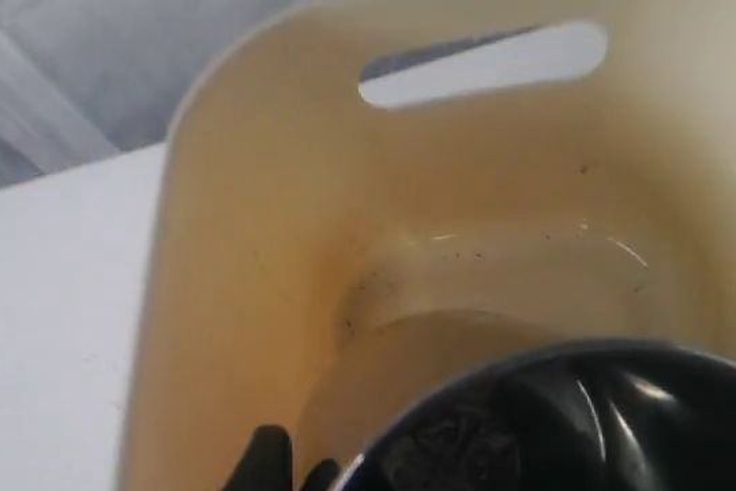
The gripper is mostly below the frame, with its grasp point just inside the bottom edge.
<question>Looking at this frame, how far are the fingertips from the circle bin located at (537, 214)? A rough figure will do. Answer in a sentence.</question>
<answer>From the fingertips, the distance to the circle bin located at (537, 214) comes to 20 cm.</answer>
